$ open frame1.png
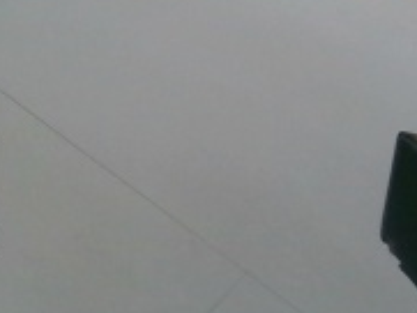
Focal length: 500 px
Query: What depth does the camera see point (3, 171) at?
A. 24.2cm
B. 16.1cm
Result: A.
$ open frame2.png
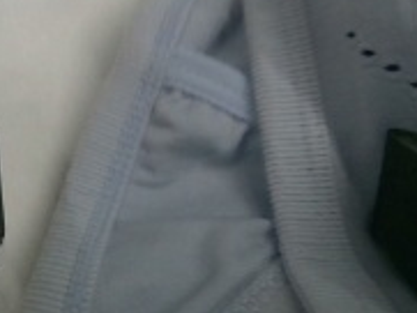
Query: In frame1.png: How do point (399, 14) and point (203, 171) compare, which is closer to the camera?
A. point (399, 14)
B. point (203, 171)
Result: B.
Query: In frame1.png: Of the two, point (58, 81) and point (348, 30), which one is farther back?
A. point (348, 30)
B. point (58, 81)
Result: A.
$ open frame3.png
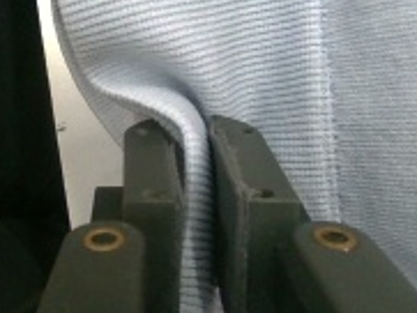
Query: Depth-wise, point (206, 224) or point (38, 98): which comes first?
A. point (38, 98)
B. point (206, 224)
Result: B.
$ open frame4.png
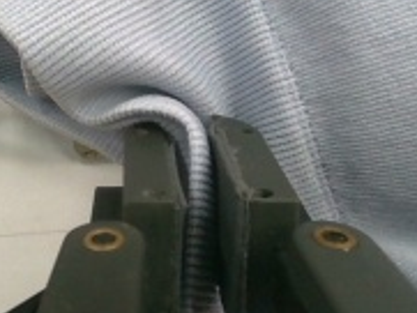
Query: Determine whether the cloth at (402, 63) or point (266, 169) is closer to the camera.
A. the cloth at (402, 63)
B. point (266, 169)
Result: B.
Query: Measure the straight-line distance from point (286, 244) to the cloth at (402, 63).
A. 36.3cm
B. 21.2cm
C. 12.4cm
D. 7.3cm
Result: D.
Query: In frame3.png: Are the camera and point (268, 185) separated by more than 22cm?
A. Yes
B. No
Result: B.
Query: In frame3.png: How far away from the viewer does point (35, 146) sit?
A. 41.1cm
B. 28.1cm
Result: B.
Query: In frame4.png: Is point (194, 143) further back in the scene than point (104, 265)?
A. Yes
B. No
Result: A.
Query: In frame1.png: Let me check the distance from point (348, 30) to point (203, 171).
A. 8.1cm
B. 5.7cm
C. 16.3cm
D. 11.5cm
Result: C.
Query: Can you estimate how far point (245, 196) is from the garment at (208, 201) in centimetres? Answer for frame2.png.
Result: 0.7cm
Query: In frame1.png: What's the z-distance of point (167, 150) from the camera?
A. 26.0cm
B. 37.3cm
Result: A.
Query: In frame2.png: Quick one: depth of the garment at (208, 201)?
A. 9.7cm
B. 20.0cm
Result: A.
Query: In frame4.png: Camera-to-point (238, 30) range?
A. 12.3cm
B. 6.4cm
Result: A.
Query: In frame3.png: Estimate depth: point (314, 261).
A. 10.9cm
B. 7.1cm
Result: B.
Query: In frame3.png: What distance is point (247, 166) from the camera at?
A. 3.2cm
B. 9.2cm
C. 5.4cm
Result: B.
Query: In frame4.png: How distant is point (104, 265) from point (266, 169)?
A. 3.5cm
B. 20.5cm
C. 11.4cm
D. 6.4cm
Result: A.
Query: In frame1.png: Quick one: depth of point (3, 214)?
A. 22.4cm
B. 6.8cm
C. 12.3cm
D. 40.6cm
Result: A.
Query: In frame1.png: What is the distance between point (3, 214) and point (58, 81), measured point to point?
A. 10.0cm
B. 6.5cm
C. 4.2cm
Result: A.
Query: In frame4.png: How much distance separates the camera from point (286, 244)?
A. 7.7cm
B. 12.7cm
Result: A.
